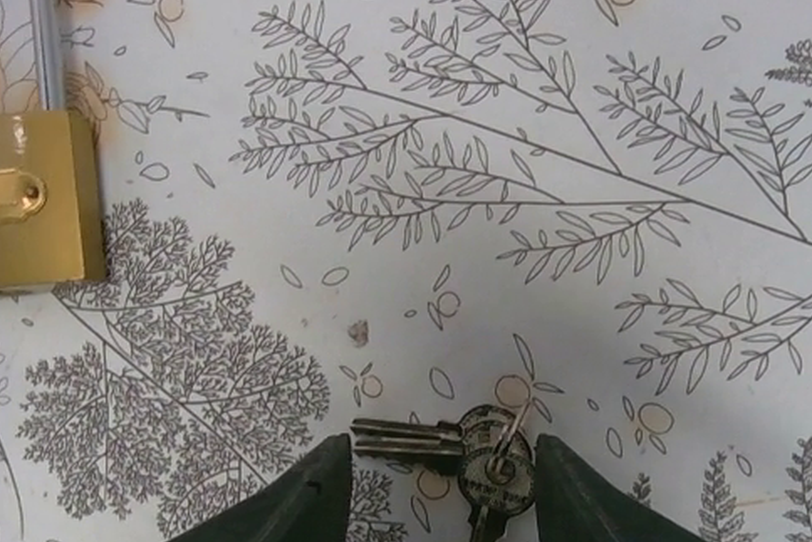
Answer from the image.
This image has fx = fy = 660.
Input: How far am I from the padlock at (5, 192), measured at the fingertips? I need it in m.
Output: ~0.132 metres
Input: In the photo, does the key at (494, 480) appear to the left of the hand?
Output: nope
